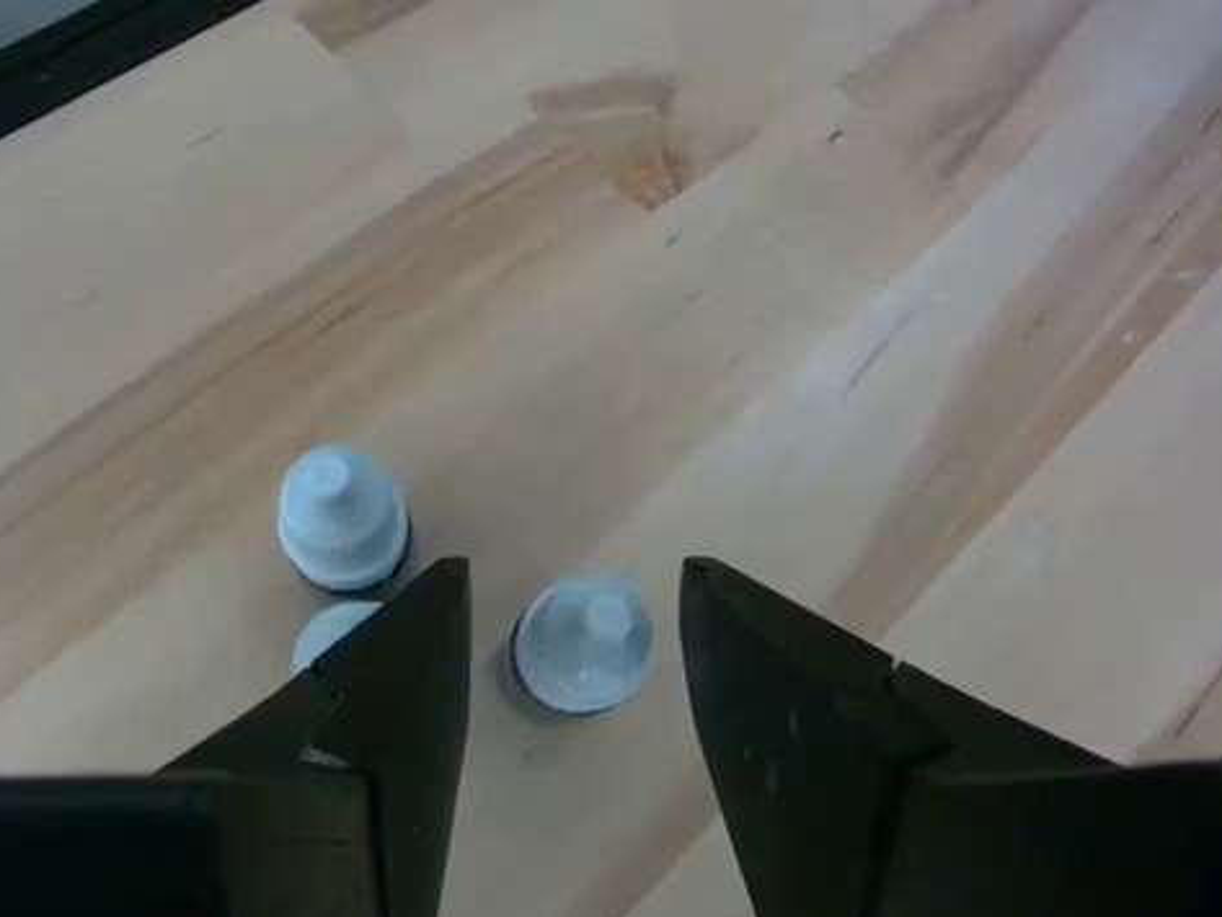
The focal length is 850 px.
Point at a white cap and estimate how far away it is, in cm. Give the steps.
Location: (585, 644)
Edge pixels: (510, 644), (652, 644)
Apparent size = 652 - 510 = 142 px
Physical size: about 1.9 cm
Depth = focal length * physical size / apparent size = 850 * 1.9 / 142 = 11.4 cm
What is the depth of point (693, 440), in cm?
15.9
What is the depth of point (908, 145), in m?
0.19
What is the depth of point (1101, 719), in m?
0.15
